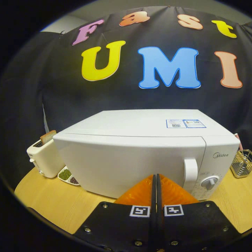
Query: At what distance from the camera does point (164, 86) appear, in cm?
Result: ~56.4 centimetres
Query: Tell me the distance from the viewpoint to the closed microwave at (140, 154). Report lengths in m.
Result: ~0.172 metres
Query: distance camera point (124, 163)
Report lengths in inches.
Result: ~7.5 inches
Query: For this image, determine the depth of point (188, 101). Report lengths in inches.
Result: ~21.4 inches
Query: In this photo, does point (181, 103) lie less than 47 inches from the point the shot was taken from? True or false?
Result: true
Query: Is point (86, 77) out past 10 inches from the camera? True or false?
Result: true
